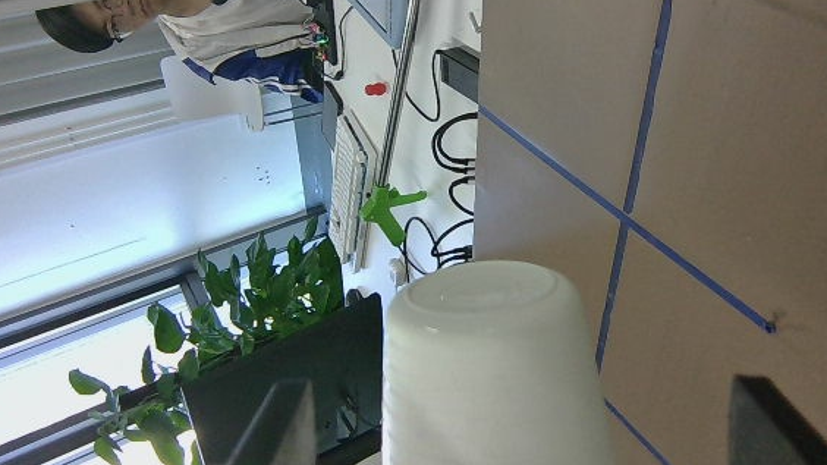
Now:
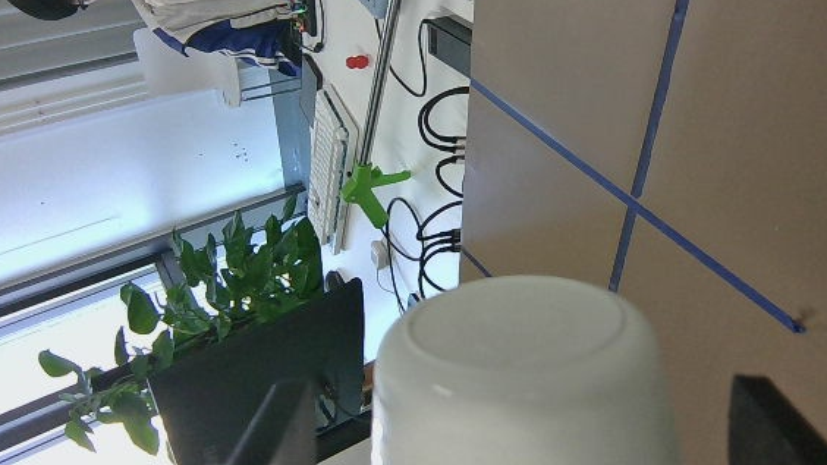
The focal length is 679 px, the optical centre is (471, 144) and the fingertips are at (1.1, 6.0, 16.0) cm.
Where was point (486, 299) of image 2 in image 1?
[467, 275]
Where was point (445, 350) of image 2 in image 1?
[434, 305]
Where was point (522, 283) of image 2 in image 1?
[495, 265]
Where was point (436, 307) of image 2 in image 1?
[430, 281]
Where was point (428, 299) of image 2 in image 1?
[426, 278]
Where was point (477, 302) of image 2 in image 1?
[461, 277]
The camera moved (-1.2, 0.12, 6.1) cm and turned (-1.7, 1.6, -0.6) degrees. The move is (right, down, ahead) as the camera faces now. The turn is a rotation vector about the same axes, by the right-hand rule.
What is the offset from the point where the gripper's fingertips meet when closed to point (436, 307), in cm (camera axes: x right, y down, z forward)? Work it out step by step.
In image 1: (430, 281)
Lens distortion: small
With the camera's turn undone = (430, 281) rotated by (1.7, -1.6, 0.6) degrees = (410, 260)
Disparity in y = 260 - 307 = -47 px
Pixels from centre = 260 - 144 = 116 px
Depth = (focal length * move down - pixels from centre * move ahead) / disparity = (679 * 0.12 - 116 * 6.1) / (-47) = (81.48 - 707.6) / (-47) = -626.12 / (-47) = 13.3 cm
Right of the camera = (x - centre x) * depth / focal length = (436 - 471) * 13.3 / 679 = -0.7 cm
Down from the camera = (y - centre y) * depth / focal length = (307 - 144) * 13.3 / 679 = 3.2 cm
Offset = (right, down, depth) - fingertips = (-0.7, 3.2, 13.3) - (1.1, 6.0, 16.0) = (-1.8, -2.8, -2.7) cm
If I closed now, would that point be between the fingertips? no
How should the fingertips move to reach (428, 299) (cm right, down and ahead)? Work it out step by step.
In image 1: (426, 278)
Lens distortion: small
With the camera's turn undone = (426, 278) rotated by (1.7, -1.6, 0.6) degrees = (406, 257)
Disparity in y = 257 - 299 = -42 px
Pixels from centre = 257 - 144 = 113 px
Depth = (focal length * move down - pixels from centre * move ahead) / disparity = (679 * 0.12 - 113 * 6.1) / (-42) = (81.48 - 689.3) / (-42) = -607.82 / (-42) = 14.5 cm
Right of the camera = (x - centre x) * depth / focal length = (428 - 471) * 14.5 / 679 = -0.9 cm
Down from the camera = (y - centre y) * depth / focal length = (299 - 144) * 14.5 / 679 = 3.3 cm
Offset = (right, down, depth) - fingertips = (-0.9, 3.3, 14.5) - (1.1, 6.0, 16.0) = (-2.0, -2.7, -1.5) cm
If I closed now, would that point be between the fingertips? no
